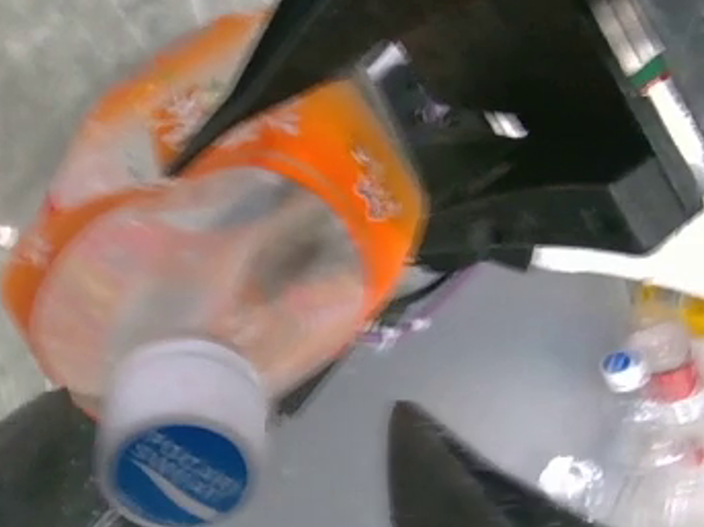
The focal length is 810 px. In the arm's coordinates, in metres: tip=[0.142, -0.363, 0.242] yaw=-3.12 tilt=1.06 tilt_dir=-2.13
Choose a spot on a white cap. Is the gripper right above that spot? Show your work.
White cap: at (185, 417)
Going straight down, the gripper lands at: (230, 410)
Error right in the image ≈ -0.017 m
Error up in the image ≈ 0.001 m
Image right, in the arm's axes = (cos(yaw), sin(yaw)) = (cos(-3.12), sin(-3.12)) = (-1.000, -0.022)
Image up, in the arm's axes = (-sin(yaw), cos(yaw)) = (0.022, -1.000)
Move = error right · image right + error up · image up = -0.017 · (-1.000, -0.022) + 0.001 · (0.022, -1.000) = (0.017, -0.001) m
Goal = tip + move = (0.142, -0.363) + (0.017, -0.001) = (0.159, -0.364) m
Distance to move = √(0.017² + (-0.001)²) = 0.017 m
Lined up (within 0.02 m)? 0.017 < 0.02, so yes
